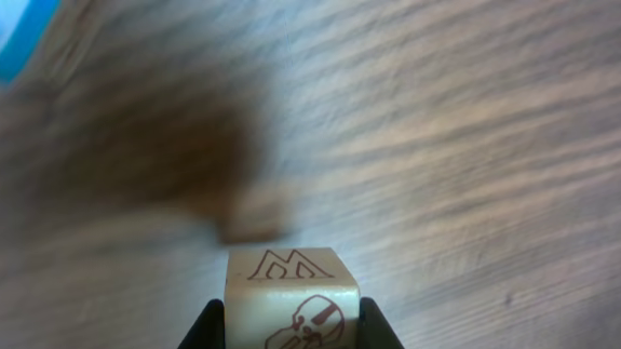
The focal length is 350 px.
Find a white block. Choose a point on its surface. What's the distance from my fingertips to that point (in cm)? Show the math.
Where the fingertips would meet: pixel (281, 319), depth ≈ 9.5 cm
White block: pixel (292, 287), depth ≈ 8.1 cm
Ahead = object depth - fingertip depth = 8.1 - 9.5 = -1.4 cm
Right of the fingertips ≈ 0.3 cm
Down from the fingertips ≈ -1.2 cm
Straight-line distance = √(ahead² + right² + down²) = √((-1.4)² + 0.3² + (-1.2)²) = 1.9 cm
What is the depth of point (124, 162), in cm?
10.9
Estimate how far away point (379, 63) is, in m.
0.114
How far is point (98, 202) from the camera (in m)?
0.111
